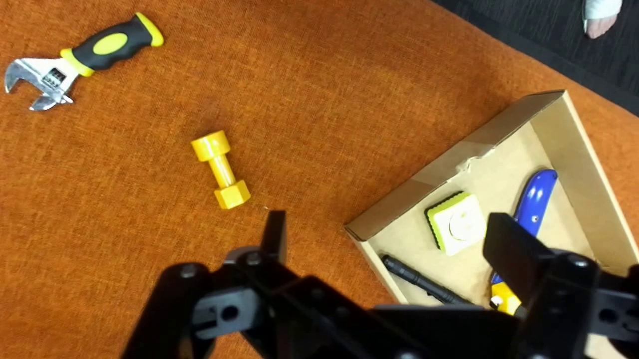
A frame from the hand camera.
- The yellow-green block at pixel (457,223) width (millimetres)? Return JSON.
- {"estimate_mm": 55}
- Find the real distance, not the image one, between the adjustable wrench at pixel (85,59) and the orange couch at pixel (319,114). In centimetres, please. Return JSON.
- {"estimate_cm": 20.2}
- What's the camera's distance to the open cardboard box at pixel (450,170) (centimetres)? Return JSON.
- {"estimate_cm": 34.7}
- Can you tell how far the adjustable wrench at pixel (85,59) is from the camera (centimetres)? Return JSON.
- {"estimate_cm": 29.8}
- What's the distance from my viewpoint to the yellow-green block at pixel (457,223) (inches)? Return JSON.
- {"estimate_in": 14.8}
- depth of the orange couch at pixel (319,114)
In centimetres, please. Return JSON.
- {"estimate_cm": 35.7}
